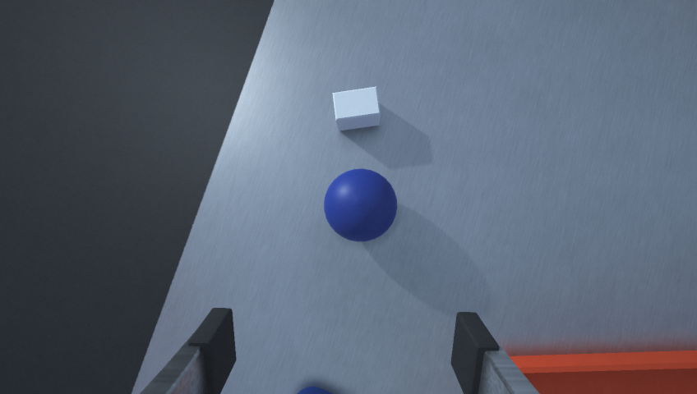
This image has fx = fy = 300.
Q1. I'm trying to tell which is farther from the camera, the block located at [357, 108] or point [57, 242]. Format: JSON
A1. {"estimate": "point [57, 242]"}

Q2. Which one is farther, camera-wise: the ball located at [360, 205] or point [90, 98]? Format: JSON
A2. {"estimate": "point [90, 98]"}

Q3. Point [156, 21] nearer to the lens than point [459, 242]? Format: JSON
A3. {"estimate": false}

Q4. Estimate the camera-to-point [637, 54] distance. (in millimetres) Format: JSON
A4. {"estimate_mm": 306}

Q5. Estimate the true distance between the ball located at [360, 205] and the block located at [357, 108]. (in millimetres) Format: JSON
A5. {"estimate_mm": 101}

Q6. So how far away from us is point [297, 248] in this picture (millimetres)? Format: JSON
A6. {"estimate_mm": 307}

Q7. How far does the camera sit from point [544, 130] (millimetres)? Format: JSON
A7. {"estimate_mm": 304}

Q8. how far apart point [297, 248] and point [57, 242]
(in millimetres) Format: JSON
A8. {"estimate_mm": 1410}

